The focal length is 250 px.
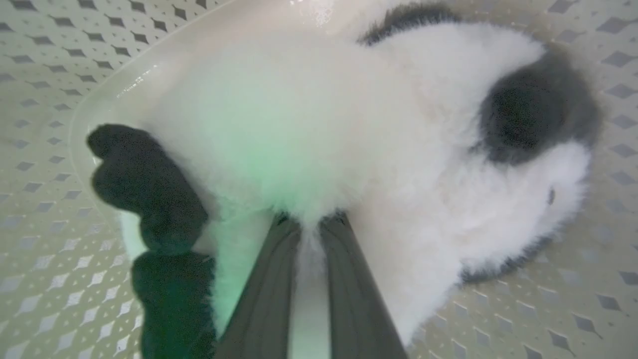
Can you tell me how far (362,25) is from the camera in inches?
6.13

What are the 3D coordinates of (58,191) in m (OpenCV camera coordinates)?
(-0.156, 0.011, 0.143)

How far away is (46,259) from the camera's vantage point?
4.94 inches

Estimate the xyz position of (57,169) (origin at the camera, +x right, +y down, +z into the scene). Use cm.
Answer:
(-15.9, -0.3, 14.4)

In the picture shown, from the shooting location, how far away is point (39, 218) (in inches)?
5.08

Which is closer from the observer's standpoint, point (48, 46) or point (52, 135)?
point (48, 46)

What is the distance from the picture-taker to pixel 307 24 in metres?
0.159

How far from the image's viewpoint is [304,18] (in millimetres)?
157

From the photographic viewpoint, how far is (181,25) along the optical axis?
0.150 metres

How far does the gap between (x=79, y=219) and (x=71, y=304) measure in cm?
5.1

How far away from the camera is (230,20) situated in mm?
153

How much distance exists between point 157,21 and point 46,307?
6.62 inches

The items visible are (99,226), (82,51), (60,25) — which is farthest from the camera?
(99,226)

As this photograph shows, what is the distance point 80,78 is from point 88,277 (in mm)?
123

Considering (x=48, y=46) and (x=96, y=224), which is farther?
(x=96, y=224)

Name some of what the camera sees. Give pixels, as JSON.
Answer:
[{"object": "black limb", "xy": [144, 184]}, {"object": "plush", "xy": [349, 124]}]

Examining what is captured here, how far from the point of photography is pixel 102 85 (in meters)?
0.155
